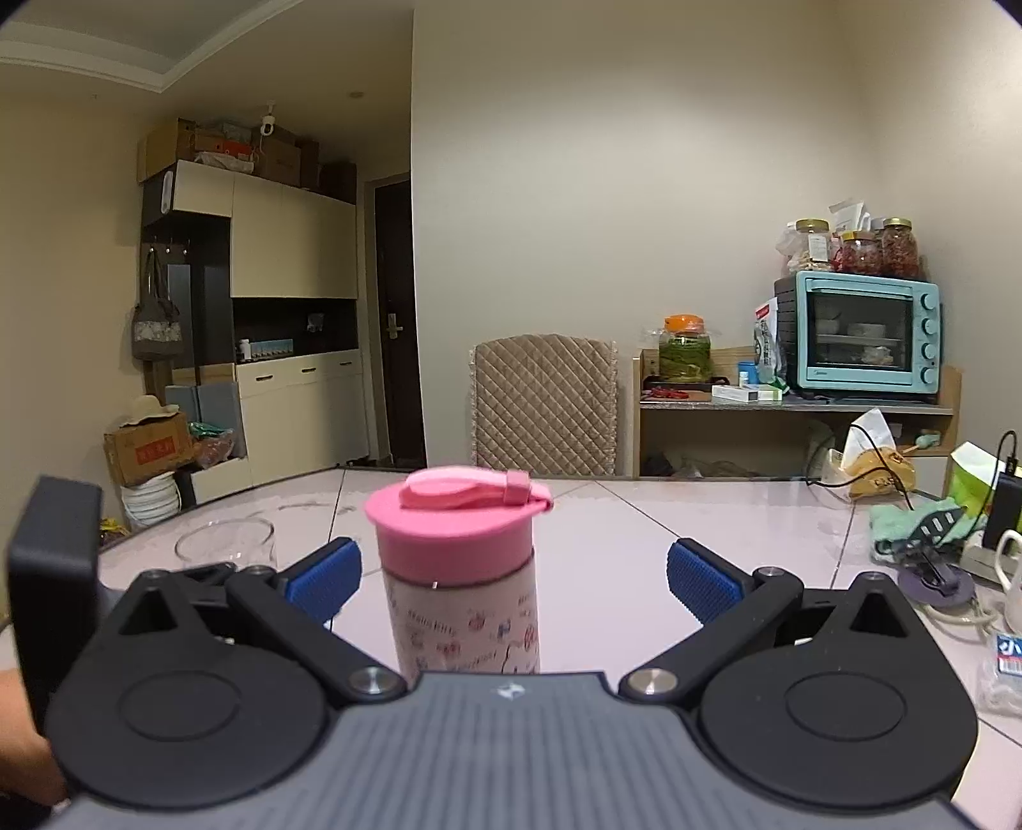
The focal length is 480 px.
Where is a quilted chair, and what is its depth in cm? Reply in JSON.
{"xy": [543, 402], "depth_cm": 136.5}
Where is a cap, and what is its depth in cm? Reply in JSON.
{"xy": [454, 534], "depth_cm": 20.9}
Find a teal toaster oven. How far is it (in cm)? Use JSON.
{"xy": [859, 331], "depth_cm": 99.0}
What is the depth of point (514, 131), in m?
1.356
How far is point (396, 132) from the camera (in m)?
2.584
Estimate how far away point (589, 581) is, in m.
0.420
